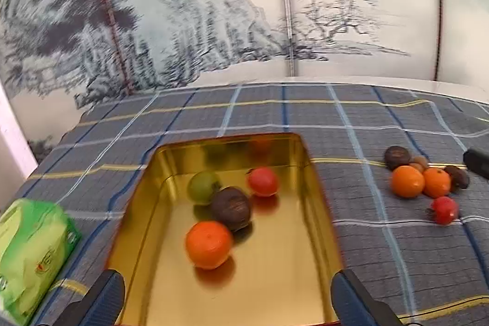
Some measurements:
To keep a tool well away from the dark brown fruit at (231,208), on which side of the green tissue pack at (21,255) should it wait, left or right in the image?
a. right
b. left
b
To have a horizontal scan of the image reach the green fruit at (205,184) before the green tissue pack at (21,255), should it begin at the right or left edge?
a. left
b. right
b
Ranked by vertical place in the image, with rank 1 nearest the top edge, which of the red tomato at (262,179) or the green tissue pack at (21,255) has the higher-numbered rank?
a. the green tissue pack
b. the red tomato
a
